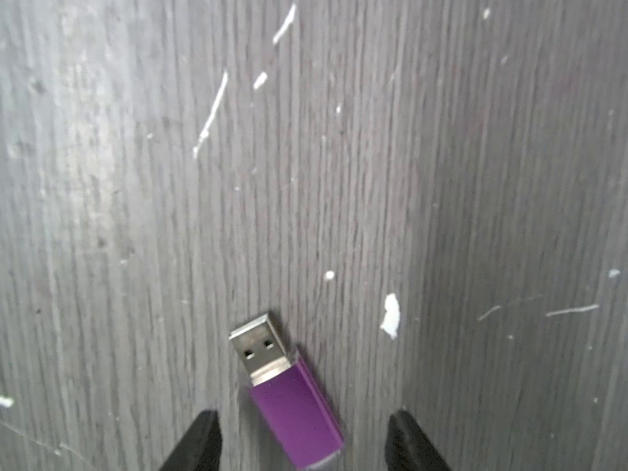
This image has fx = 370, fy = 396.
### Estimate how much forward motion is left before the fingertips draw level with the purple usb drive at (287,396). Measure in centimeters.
Close to 1 cm.

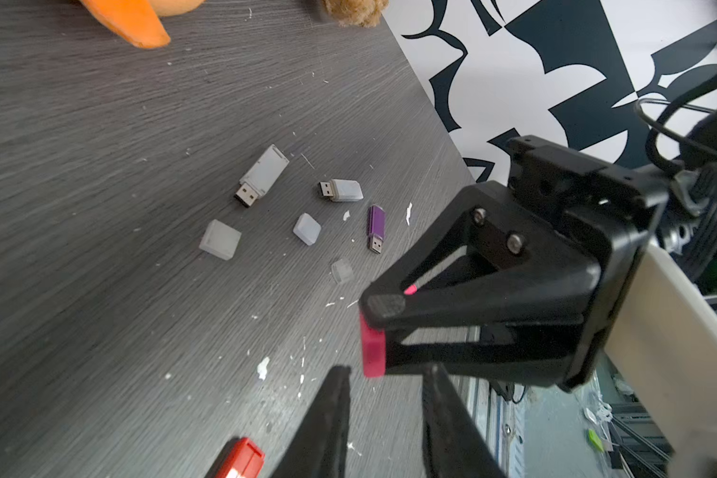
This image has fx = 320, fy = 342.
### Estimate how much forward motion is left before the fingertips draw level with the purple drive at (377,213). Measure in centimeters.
Close to 22 cm.

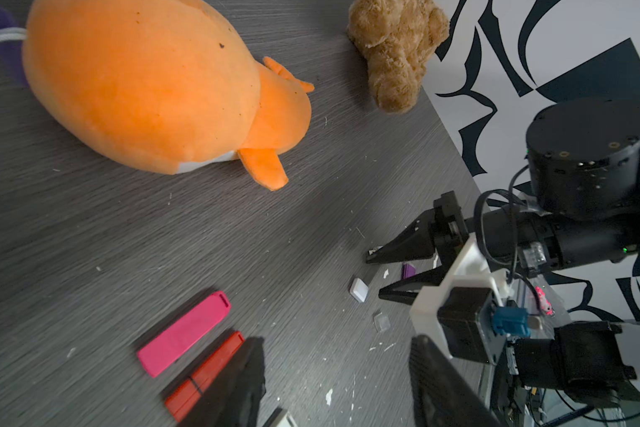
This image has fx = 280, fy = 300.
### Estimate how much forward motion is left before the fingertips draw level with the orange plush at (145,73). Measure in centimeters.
Close to 9 cm.

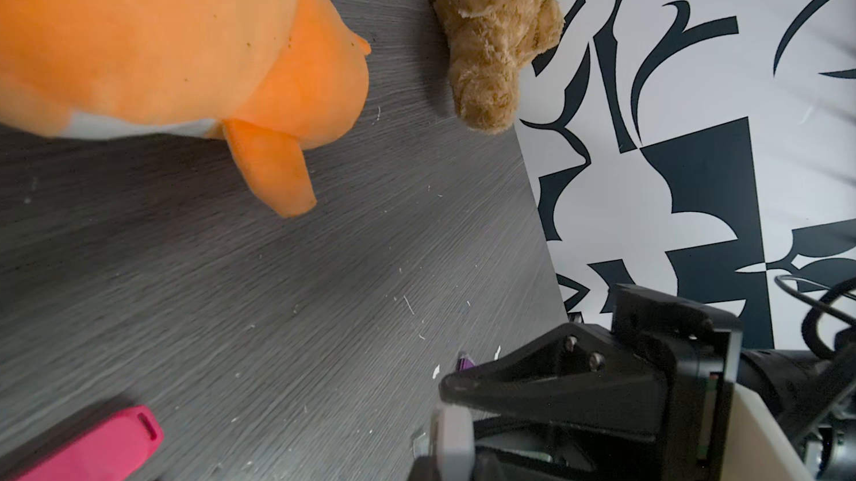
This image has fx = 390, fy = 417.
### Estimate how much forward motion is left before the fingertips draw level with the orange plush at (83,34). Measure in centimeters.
Close to 3 cm.

